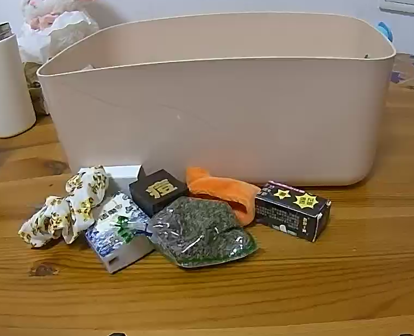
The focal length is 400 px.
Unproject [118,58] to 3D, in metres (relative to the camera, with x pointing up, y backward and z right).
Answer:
(0.137, -0.482, -0.111)

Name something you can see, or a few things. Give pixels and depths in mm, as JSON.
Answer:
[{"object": "orange cloth", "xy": [224, 189], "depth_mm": 307}, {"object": "gold character", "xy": [159, 189], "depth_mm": 307}, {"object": "blue-white packet", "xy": [116, 238], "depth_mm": 277}, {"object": "floral cloth", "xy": [69, 208], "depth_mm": 295}, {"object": "white flask", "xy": [1, 80], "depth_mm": 496}, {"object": "round wooden table", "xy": [324, 297], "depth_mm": 238}]

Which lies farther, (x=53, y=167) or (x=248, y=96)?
(x=53, y=167)

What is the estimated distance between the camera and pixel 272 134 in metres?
0.306

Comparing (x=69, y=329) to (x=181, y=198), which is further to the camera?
(x=181, y=198)

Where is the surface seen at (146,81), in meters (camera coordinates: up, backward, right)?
(0.064, -0.294, -0.046)

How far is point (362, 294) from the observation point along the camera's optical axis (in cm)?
23.7

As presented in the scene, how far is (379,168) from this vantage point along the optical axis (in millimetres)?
364

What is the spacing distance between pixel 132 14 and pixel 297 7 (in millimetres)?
308

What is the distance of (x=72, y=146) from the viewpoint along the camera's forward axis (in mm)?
344

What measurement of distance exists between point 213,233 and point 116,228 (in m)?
0.066

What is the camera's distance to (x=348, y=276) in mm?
252

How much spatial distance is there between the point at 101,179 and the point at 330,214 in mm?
184

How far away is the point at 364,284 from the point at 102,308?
176 mm

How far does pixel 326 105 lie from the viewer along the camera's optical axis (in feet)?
0.942

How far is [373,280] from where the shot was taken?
245mm

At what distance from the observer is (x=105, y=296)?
26.1cm

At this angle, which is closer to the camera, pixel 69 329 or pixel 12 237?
pixel 69 329
